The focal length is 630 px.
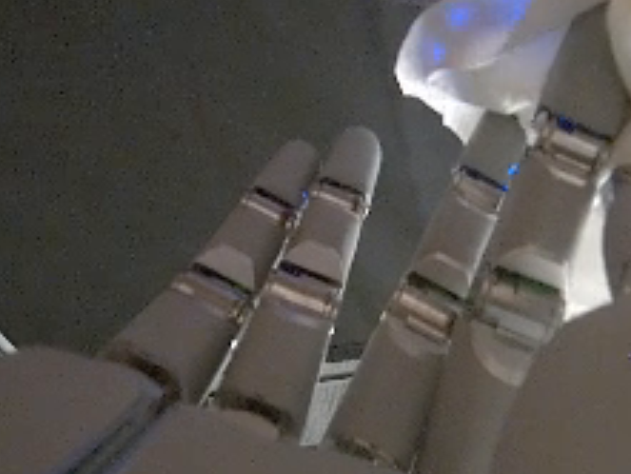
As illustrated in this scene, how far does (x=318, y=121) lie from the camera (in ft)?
2.08

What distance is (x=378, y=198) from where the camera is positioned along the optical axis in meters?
0.69

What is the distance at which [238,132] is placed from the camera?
0.65m

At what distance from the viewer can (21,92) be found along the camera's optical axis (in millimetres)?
658

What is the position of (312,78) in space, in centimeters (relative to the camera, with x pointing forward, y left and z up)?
(60.8, -0.2, 13.4)

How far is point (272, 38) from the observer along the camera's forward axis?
589 millimetres

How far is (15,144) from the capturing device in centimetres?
69.5

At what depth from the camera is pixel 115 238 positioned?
765mm

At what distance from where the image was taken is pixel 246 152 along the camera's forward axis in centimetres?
66.8

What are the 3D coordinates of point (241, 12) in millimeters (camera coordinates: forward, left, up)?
(578, 59, 176)

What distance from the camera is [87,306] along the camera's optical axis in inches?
33.24

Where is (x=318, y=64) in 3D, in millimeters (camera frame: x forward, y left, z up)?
(599, -7, 144)
